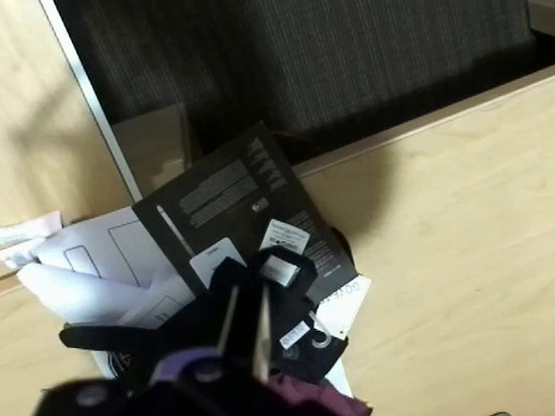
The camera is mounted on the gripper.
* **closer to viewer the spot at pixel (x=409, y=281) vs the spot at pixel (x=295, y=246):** spot at pixel (x=295, y=246)
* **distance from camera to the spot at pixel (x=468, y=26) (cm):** 136
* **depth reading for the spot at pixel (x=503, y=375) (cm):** 70
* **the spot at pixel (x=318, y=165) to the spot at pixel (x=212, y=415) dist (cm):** 47
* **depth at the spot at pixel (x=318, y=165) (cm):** 57
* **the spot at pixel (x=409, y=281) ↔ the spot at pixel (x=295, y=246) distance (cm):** 15
